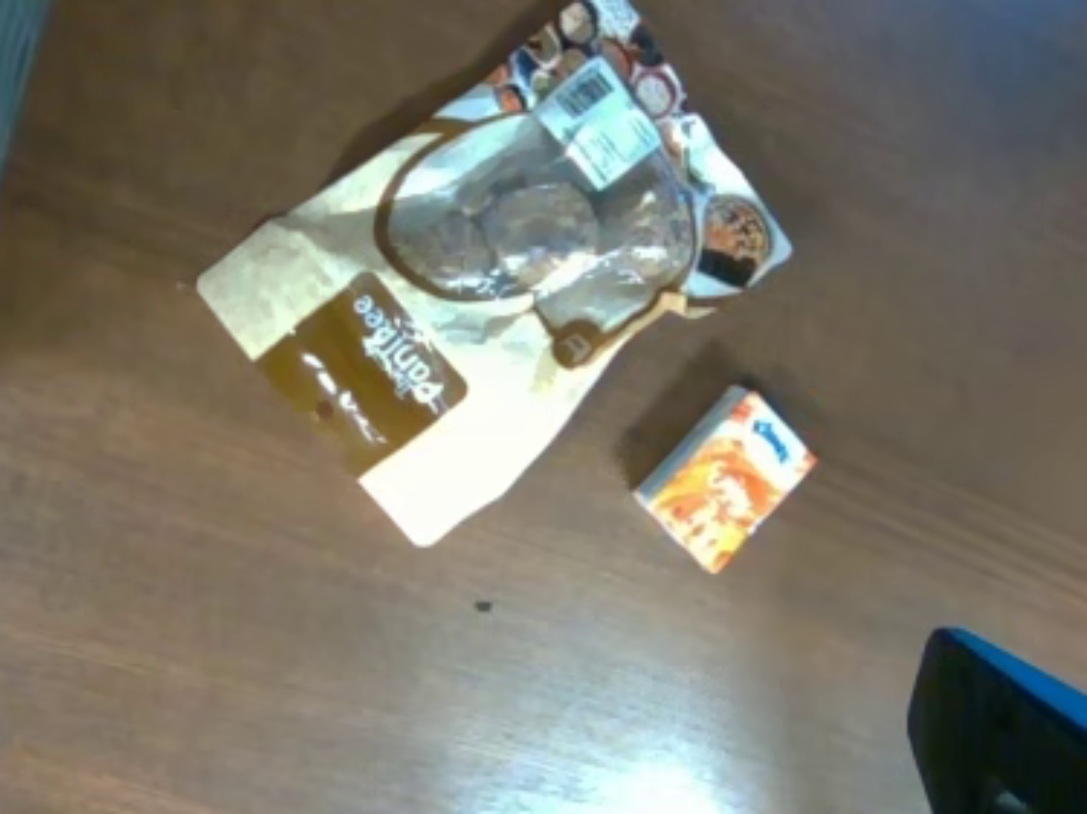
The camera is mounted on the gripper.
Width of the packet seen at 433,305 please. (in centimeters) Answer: 13.8 centimeters
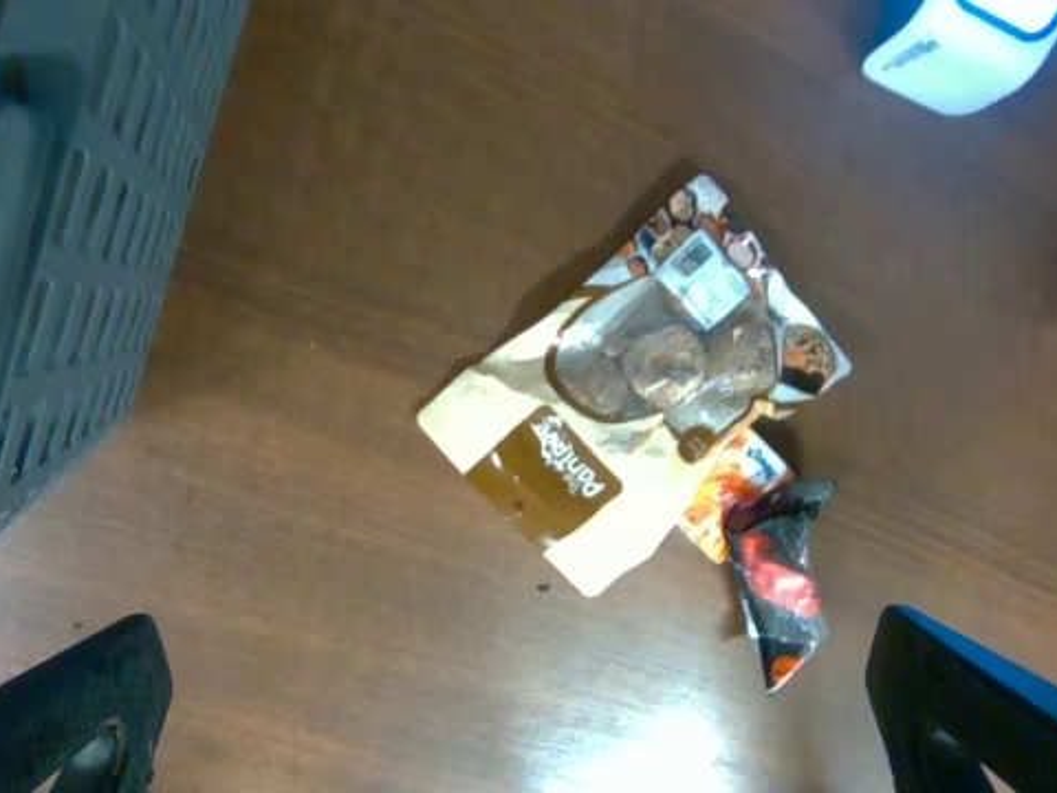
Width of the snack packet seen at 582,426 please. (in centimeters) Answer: 13.3 centimeters
